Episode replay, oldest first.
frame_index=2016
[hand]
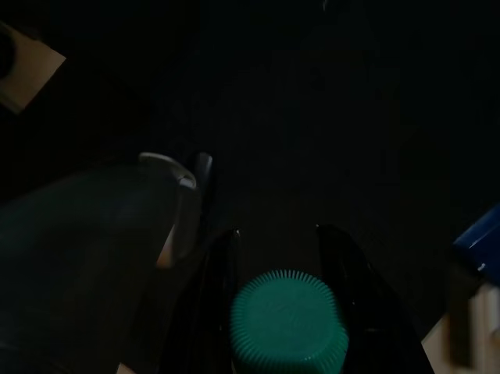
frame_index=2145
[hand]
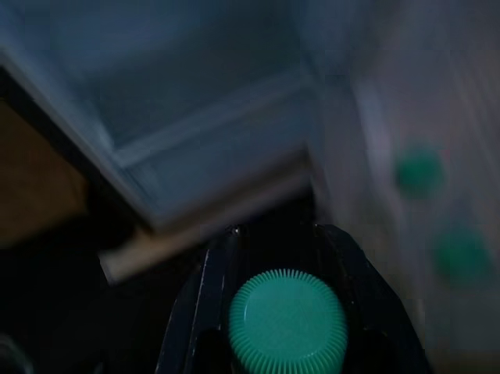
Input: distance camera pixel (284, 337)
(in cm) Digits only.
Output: 7.0
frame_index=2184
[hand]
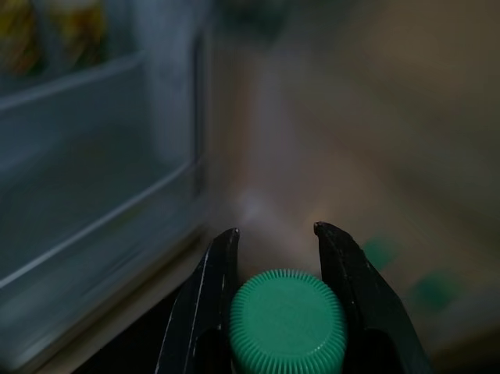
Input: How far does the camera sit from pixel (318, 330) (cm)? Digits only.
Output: 7.0
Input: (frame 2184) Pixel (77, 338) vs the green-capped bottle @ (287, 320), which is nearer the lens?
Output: green-capped bottle @ (287, 320)
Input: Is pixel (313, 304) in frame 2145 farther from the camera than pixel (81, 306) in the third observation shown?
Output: No
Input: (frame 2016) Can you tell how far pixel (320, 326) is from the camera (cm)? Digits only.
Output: 6.6
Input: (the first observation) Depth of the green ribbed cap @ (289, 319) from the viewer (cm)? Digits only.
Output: 6.7
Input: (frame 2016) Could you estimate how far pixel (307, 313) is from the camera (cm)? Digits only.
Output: 6.8
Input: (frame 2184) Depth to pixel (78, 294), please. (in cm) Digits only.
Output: 50.3
